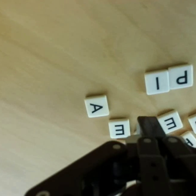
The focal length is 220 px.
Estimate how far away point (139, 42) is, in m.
0.17
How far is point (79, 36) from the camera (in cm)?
16.5
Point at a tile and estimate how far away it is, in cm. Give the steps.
Location: (97, 106)
Endpoints: (86, 108), (108, 104)
Size in pixels = sqrt((108 - 86)^2 + (108 - 104)^2) = 22 px
Physical size ≈ 1.9 cm
Distance = focal length * physical size / size in pixels = 220 * 1.9 / 22 = 19.0 cm
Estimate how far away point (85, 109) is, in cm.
19.5
